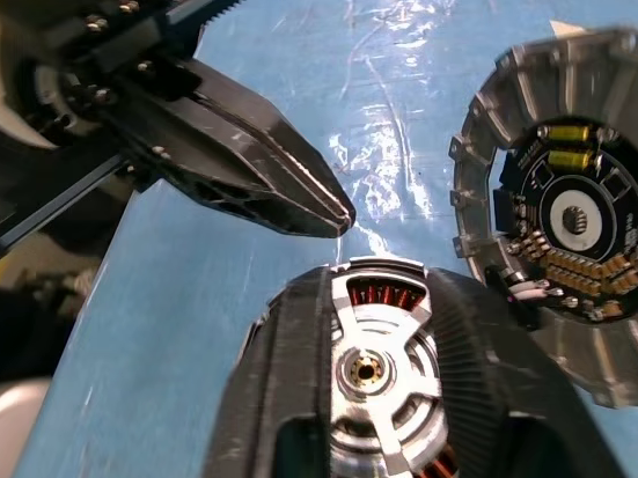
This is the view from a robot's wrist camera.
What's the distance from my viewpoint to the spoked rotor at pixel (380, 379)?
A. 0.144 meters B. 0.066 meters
A.

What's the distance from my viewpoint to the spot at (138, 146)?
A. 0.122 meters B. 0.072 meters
A.

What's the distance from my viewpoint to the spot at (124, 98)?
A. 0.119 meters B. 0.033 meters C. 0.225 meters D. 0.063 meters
A.

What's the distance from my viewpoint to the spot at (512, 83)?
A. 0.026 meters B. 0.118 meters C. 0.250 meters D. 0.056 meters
B.

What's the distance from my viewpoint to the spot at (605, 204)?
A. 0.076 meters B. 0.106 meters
B.

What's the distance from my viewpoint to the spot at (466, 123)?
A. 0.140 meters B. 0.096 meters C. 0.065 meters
A.

